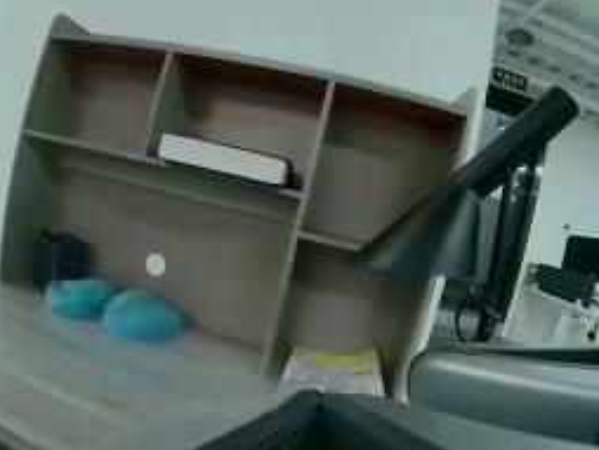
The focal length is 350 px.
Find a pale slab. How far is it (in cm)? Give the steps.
Position in the image: (222, 161)
Opposite edges: (159, 144), (295, 176)
Apparent size = √((295 - 159)² + (176 - 144)²) = 140 px
True size ≈ 23.2 cm
Distance from the camera = focal length · true size / apparent size = 350 · 23.2 / 140 = 58.0 cm
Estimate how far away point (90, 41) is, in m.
0.60
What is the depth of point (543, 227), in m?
3.10
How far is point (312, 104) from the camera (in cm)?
72.1
